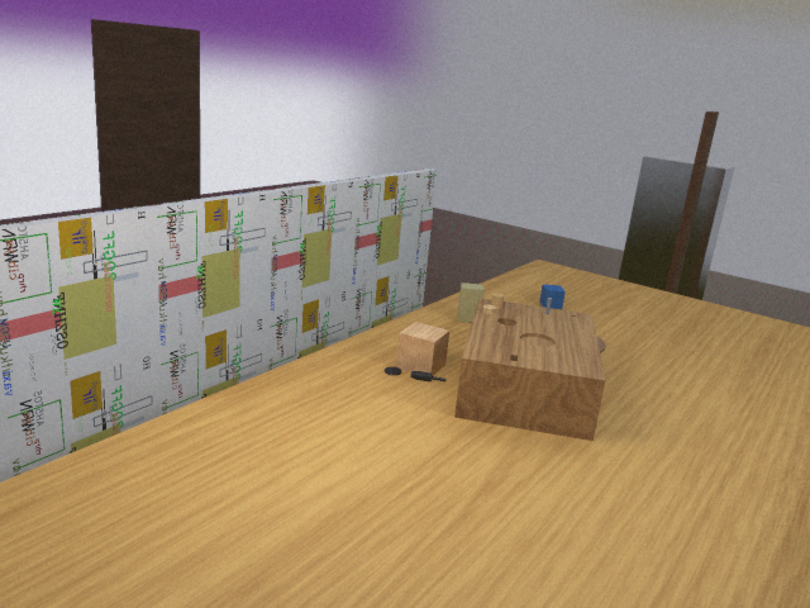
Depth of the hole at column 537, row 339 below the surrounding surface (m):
0.005
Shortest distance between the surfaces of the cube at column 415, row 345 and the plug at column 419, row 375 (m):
0.005
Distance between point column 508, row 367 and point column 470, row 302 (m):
0.315
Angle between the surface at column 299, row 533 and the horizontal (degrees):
0
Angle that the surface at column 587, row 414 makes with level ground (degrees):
90
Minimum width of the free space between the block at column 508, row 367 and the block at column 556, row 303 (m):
0.216
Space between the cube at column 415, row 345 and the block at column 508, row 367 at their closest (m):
0.028
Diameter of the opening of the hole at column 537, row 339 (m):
0.041
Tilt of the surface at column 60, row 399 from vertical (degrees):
0
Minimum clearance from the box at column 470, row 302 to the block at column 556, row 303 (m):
0.139
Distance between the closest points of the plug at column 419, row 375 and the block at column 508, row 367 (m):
0.021
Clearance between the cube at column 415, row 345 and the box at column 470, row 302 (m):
0.159
